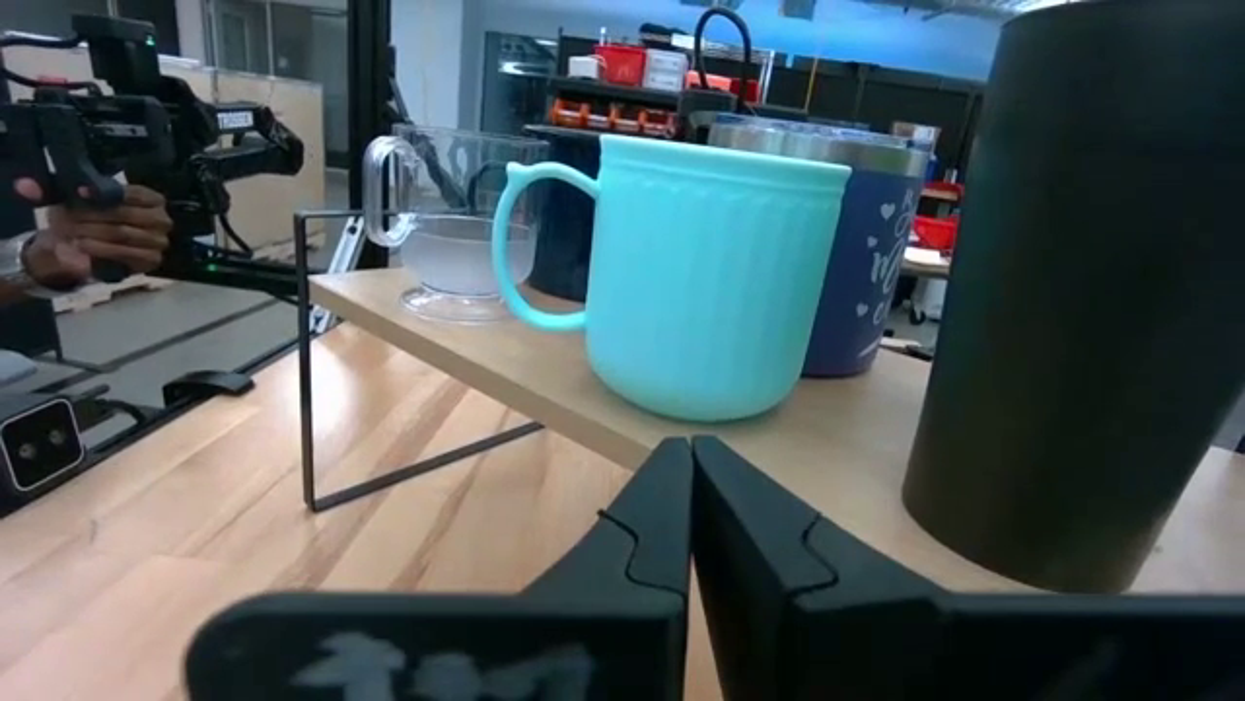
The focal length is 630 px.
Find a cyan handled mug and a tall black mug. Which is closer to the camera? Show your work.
Cyan handled mug: pixel (714, 222), depth ≈ 18.7 cm
Tall black mug: pixel (1086, 380), depth ≈ 14.1 cm
Depths: 14.1 < 18.7
Closer: tall black mug
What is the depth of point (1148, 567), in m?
0.169
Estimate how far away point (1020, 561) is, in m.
0.161
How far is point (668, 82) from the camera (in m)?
2.333
